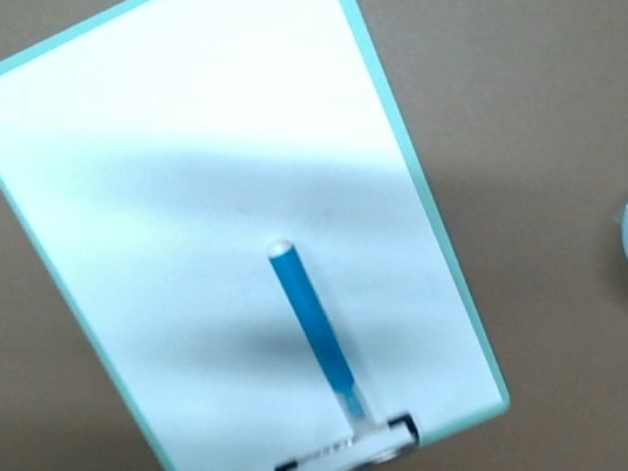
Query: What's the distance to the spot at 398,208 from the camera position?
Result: It's about 37.7 cm away.
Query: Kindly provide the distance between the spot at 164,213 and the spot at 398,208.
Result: Around 13.5 cm, point to point.
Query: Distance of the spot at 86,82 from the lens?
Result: It's 36.1 cm away.
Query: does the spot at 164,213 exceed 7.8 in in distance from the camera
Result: Yes
